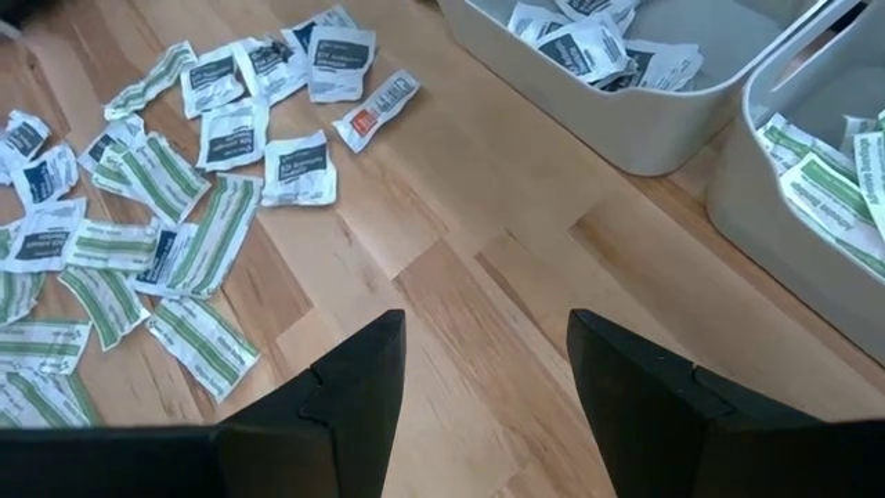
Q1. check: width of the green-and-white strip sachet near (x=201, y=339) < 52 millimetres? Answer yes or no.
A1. Yes

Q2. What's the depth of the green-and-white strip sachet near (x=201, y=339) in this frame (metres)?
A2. 0.268

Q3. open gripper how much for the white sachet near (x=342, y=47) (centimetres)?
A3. 4.4

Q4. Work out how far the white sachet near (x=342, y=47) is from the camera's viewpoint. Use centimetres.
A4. 31.5

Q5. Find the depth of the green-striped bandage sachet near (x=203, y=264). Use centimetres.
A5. 28.4

